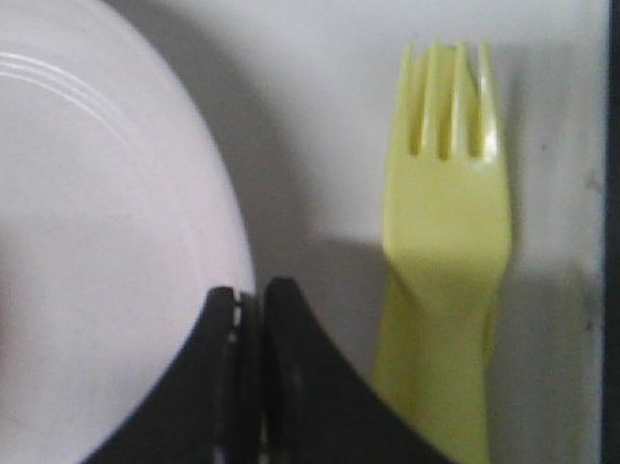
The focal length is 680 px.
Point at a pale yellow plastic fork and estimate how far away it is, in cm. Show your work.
Pixel: (448, 212)
Edges: (388, 258), (507, 265)
Size in the image = √((507 - 388)² + (265 - 258)²) = 119 px
Physical size ≈ 2.2 cm
Depth = focal length · physical size / size in the image = 680 · 2.2 / 119 = 12.6 cm
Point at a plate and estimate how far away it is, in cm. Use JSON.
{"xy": [10, 150], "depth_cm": 17.1}
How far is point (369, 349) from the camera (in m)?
0.14
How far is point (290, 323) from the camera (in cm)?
9.7
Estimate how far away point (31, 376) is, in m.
0.15
